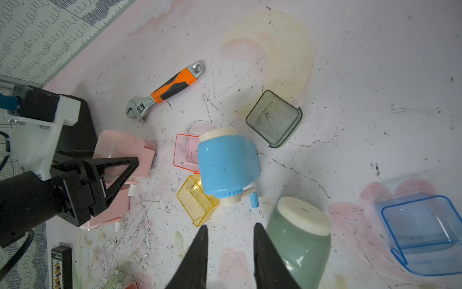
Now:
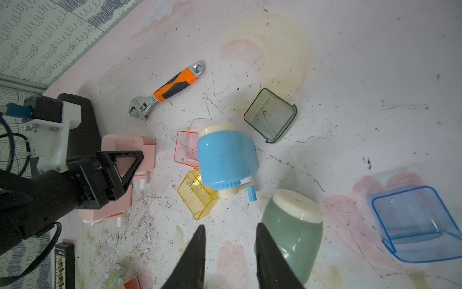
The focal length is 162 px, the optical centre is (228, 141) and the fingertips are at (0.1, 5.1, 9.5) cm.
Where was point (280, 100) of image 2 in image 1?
[284, 103]
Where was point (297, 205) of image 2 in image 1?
[304, 217]
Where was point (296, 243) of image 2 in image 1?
[302, 256]
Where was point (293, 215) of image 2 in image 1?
[300, 227]
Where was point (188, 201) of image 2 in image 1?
[188, 206]
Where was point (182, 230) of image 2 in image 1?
[182, 236]
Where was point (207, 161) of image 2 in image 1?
[208, 168]
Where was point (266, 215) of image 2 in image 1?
[270, 225]
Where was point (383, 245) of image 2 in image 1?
[392, 255]
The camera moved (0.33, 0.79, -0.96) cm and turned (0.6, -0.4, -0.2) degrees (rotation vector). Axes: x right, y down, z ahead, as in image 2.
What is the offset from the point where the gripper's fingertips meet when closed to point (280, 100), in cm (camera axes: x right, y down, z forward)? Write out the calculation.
In image 1: (284, 103)
Lens distortion: small
Without the rotation = (284, 103) rotated by (-0.6, 0.4, 0.2) degrees = (285, 105)
Disparity in x = 285 - 280 = 5 px, too small to triangulate
Depth by eye: about 22.6 cm
Right of the camera: about 7.3 cm
Down from the camera: about -5.3 cm
Offset = (right, down, depth) - fingertips = (7.3, -5.3, 22.6) - (0.1, 5.1, 9.5) = (7.2, -10.4, 13.1) cm
Between the fingers? no
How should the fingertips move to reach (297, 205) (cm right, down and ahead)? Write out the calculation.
In image 1: (304, 217)
Lens distortion: small, but non-square pixels can throw off triangulation
Depth by eye: about 15.0 cm
Right of the camera: about 6.4 cm
Down from the camera: about 5.6 cm
Offset = (right, down, depth) - fingertips = (6.4, 5.6, 15.0) - (0.1, 5.1, 9.5) = (6.3, 0.5, 5.5) cm
Between the fingers? no
